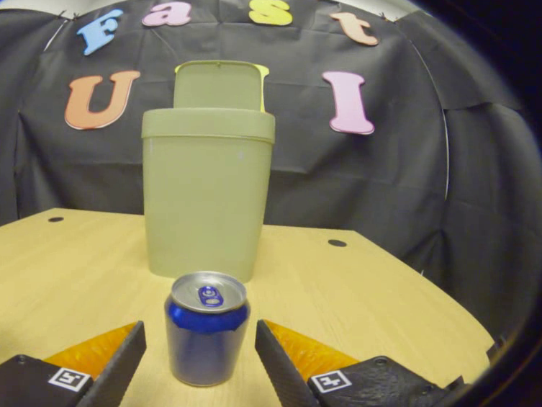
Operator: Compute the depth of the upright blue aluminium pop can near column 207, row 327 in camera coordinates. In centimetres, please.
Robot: In this image, the depth of the upright blue aluminium pop can near column 207, row 327 is roughly 12.3 centimetres.
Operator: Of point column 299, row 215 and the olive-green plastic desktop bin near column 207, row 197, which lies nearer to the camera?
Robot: Comparing how far point column 299, row 215 and the olive-green plastic desktop bin near column 207, row 197 are from the camera, the nearer is the olive-green plastic desktop bin near column 207, row 197.
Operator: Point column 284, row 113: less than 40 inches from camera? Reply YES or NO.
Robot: YES
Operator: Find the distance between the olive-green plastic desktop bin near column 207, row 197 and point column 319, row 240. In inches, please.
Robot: The real-world distance between the olive-green plastic desktop bin near column 207, row 197 and point column 319, row 240 is approximately 16.5 inches.
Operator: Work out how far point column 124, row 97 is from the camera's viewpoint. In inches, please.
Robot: The depth of point column 124, row 97 is 25.4 inches.
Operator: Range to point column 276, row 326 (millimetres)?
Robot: The distance between the lens and point column 276, row 326 is 131 millimetres.
